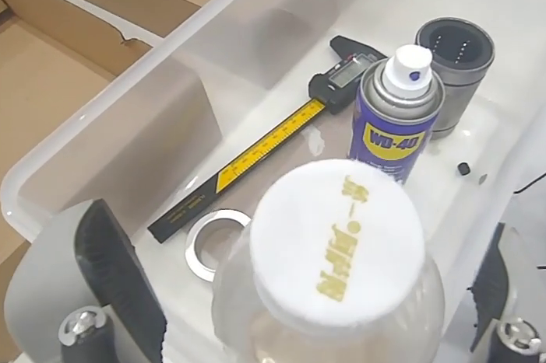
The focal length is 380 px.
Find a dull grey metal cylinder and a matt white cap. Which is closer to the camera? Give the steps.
Dull grey metal cylinder: at (463, 47), depth: about 24.5 cm
Matt white cap: at (407, 76), depth: about 17.4 cm
Compare the depths: 17.4 < 24.5
Answer: matt white cap
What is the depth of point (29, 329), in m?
0.09
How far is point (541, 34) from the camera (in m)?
0.25
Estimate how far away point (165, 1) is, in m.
0.29
